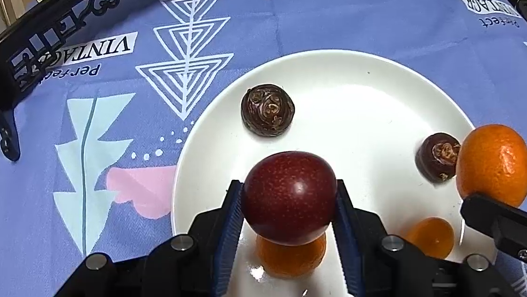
Question: To close the gap between the red fruit near (x=288, y=197) and the dark fruit near (x=437, y=152) by moving only the dark fruit near (x=437, y=152), which way should the arm slide it in the image, left or right?
Answer: left

Question: Tap the dark fruit near (x=437, y=152) on its side farthest from the red fruit near (x=288, y=197). Does it scoot left or right as the camera sees it?
Answer: left

Question: Starting at the camera, which would the arm touch after the shorter straight move, the red fruit near (x=288, y=197) or the dark fruit near (x=437, y=152)?
Answer: the red fruit

Question: If they were matching objects, which would take up more pixels in this wrist-camera shot, the dark fruit near (x=437, y=152) or the orange near (x=495, y=165)?
Answer: the orange

